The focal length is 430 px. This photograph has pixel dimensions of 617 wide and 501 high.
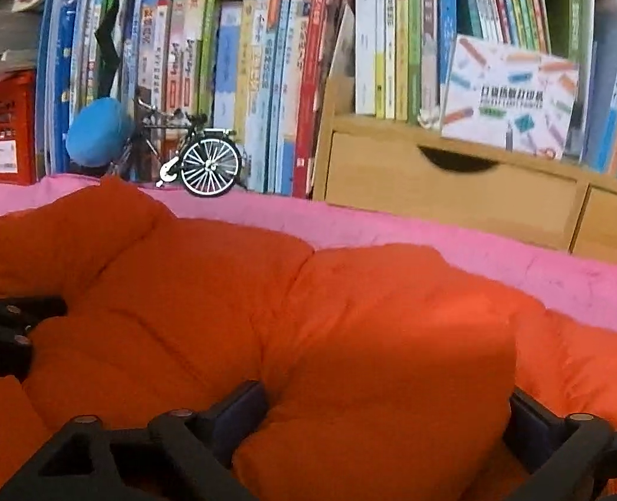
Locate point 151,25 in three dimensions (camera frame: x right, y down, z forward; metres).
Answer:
(-0.182, -0.250, 0.426)

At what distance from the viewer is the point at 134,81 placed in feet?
1.471

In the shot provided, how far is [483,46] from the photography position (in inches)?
12.91

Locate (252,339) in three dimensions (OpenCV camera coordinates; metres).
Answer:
(-0.020, 0.030, 0.151)

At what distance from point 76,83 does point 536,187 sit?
19.57 inches

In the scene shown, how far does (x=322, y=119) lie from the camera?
1.303ft

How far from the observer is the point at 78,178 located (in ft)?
1.521

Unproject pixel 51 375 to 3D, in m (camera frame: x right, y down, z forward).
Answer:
(-0.084, 0.037, 0.120)

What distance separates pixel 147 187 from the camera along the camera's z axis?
1.474 feet

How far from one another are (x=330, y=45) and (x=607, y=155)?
28.1 centimetres

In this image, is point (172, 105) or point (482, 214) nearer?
point (482, 214)

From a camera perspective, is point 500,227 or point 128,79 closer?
point 500,227

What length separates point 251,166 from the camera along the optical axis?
1.530ft

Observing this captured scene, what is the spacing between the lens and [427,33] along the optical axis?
0.395 m

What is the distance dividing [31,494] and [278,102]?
424 mm

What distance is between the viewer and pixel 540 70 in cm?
32.1

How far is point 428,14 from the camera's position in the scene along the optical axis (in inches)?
15.27

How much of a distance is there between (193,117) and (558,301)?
15.69 inches

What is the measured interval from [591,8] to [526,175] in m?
0.193

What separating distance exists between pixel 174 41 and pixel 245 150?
0.151 meters

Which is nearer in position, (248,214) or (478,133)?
(478,133)
